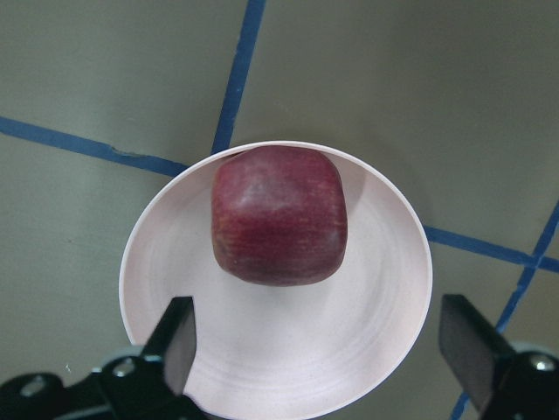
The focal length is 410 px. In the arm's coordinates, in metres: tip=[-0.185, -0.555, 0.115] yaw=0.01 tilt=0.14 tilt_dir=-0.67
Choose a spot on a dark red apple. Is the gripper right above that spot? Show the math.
Dark red apple: pixel (278, 203)
Spot straight below the gripper: (303, 266)
Error right in the picture: about -0.012 m
Error up in the picture: about 0.031 m
Picture right, in the arm's axes = (cos(yaw), sin(yaw)) = (cos(0.01), sin(0.01)) = (1.000, 0.010)
Picture up, in the arm's axes = (-sin(yaw), cos(yaw)) = (-0.010, 1.000)
Move = error right * picture right + error up * picture up = -0.012 * (1.000, 0.010) + 0.031 * (-0.010, 1.000) = (-0.012, 0.031) m
Target = tip + move = (-0.185, -0.555) + (-0.012, 0.031) = (-0.197, -0.524) m
Length of the move = sqrt((-0.012)^2 + 0.031^2) = 0.033 m
Lined up (within 0.02 m)? 0.033 >= 0.02, so no
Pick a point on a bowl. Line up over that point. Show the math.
Bowl: pixel (286, 353)
Spot straight below the gripper: (303, 266)
Error right in the picture: about -0.004 m
Error up in the picture: about -0.105 m
Picture right, in the arm's axes = (cos(yaw), sin(yaw)) = (cos(0.01), sin(0.01)) = (1.000, 0.010)
Picture up, in the arm's axes = (-sin(yaw), cos(yaw)) = (-0.010, 1.000)
Move = error right * picture right + error up * picture up = -0.004 * (1.000, 0.010) + (-0.105) * (-0.010, 1.000) = (-0.003, -0.105) m
Target = tip + move = (-0.185, -0.555) + (-0.003, -0.105) = (-0.188, -0.660) m
Length of the move = sqrt((-0.003)^2 + (-0.105)^2) = 0.105 m
Lined up before the move (within 0.02 m)? 0.105 >= 0.02, so no
